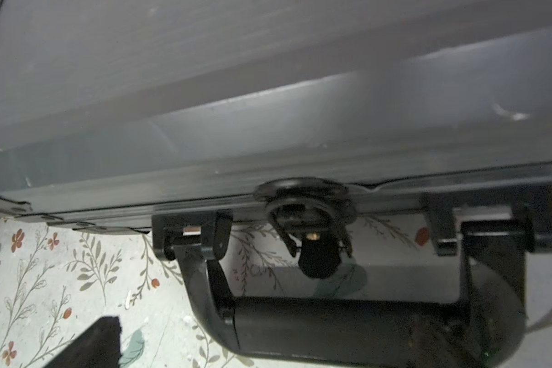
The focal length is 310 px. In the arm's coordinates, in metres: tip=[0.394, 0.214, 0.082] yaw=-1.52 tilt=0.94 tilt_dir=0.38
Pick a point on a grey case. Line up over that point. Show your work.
Grey case: at (304, 36)
Spot straight below the gripper: (308, 328)
Error right in the image ≈ 0.027 m
Error up in the image ≈ 0.069 m
Image right, in the arm's axes = (cos(yaw), sin(yaw)) = (cos(-1.52), sin(-1.52)) = (0.051, -0.999)
Image up, in the arm's axes = (-sin(yaw), cos(yaw)) = (0.999, 0.051)
Move = error right × image right + error up × image up = 0.027 × (0.051, -0.999) + 0.069 × (0.999, 0.051) = (0.070, -0.023) m
Target = tip + move = (0.394, 0.214) + (0.070, -0.023) = (0.464, 0.191) m
Distance to move = √(0.070² + (-0.023)²) = 0.074 m
Lined up already (within 0.02 m)? 0.074 ≥ 0.02, so no
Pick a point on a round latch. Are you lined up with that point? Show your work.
Round latch: at (309, 221)
Spot straight below the gripper: (308, 328)
Error right in the image ≈ 0.013 m
Error up in the image ≈ 0.033 m
Image right, in the arm's axes = (cos(yaw), sin(yaw)) = (cos(-1.52), sin(-1.52)) = (0.051, -0.999)
Image up, in the arm's axes = (-sin(yaw), cos(yaw)) = (0.999, 0.051)
Move = error right × image right + error up × image up = 0.013 × (0.051, -0.999) + 0.033 × (0.999, 0.051) = (0.034, -0.011) m
Target = tip + move = (0.394, 0.214) + (0.034, -0.011) = (0.428, 0.203) m
Distance to move = √(0.034² + (-0.011)²) = 0.036 m
Lined up (within 0.02 m)? 0.036 ≥ 0.02, so no
